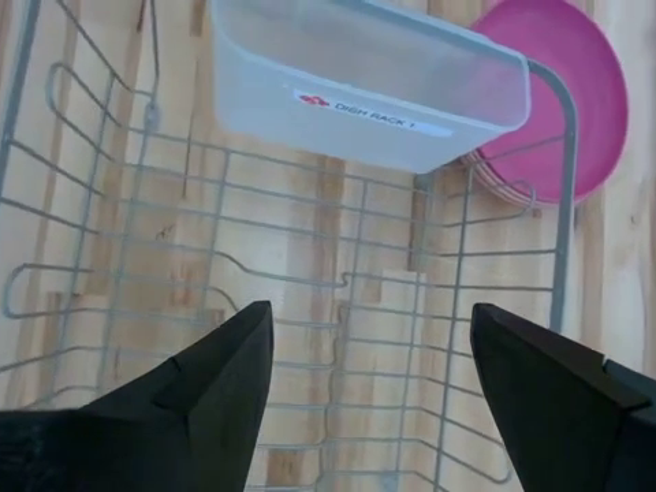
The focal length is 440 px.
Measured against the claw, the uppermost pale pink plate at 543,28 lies right.
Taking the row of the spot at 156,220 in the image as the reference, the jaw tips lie below it.
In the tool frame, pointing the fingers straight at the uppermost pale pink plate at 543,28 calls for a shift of 18.7 centimetres right and 10.7 centimetres up.
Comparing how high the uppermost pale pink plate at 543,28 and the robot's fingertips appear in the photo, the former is higher.
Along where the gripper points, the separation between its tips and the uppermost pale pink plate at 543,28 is 37.3 centimetres.
